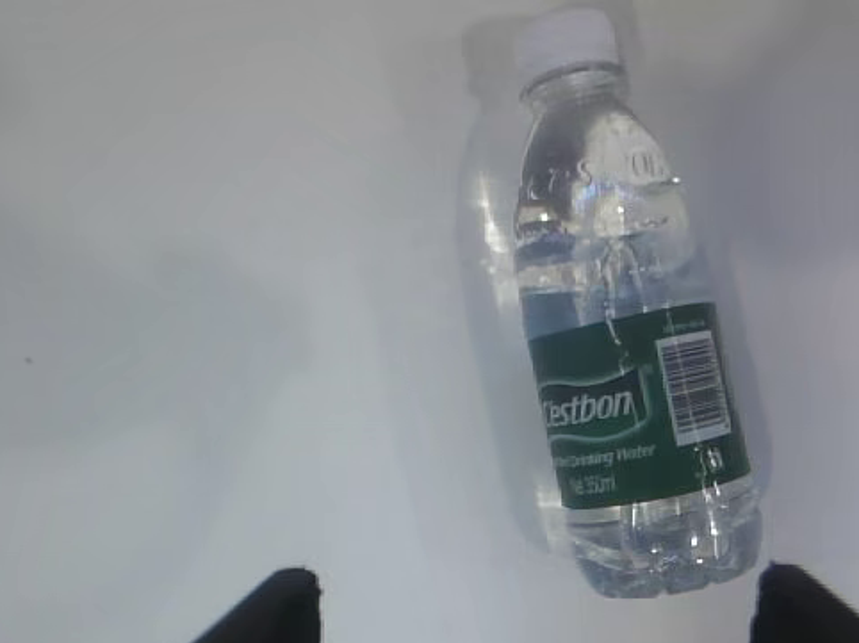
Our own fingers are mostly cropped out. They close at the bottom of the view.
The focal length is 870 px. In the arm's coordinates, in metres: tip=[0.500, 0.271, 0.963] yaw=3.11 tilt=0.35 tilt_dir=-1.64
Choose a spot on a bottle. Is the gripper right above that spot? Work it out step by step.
Bottle: pixel (612, 271)
Spot straight below the gripper: (520, 477)
Offset right in the image: about 0.027 m
Offset up in the image: about 0.068 m
Image right, in the arm's axes = (cos(yaw), sin(yaw)) = (cos(3.11), sin(3.11)) = (-1.000, 0.032)
Image up, in the arm's axes = (-sin(yaw), cos(yaw)) = (-0.032, -1.000)
Move = offset right * image right + offset up * image up = 0.027 * (-1.000, 0.032) + 0.068 * (-0.032, -1.000) = (-0.029, -0.067) m
New position = tip + move = (0.500, 0.271) + (-0.029, -0.067) = (0.471, 0.204) m
Length of the move = sqrt((-0.029)^2 + (-0.067)^2) = 0.073 m
Lined up (within 0.02 m)? 0.073 >= 0.02, so no
